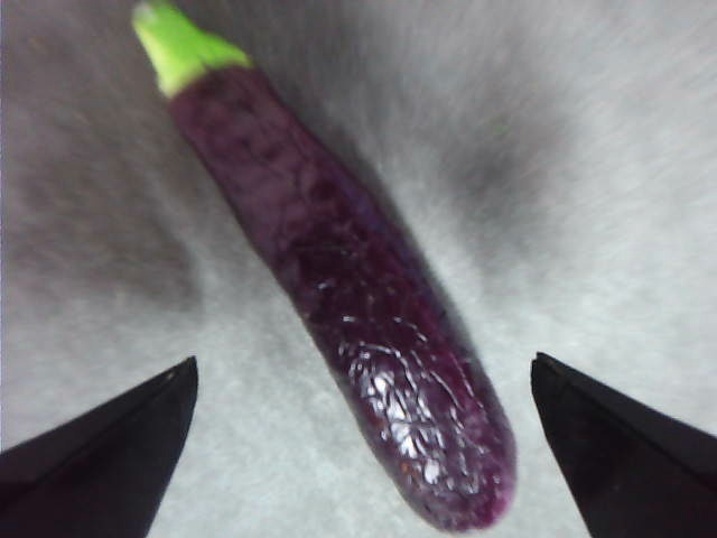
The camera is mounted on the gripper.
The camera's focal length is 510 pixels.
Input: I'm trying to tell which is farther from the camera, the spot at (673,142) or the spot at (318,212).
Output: The spot at (673,142)
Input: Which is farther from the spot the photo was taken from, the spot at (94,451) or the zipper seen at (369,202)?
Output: I can't see the zipper here.
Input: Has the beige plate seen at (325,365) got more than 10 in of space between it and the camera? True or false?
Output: I can't spot any beige plate.
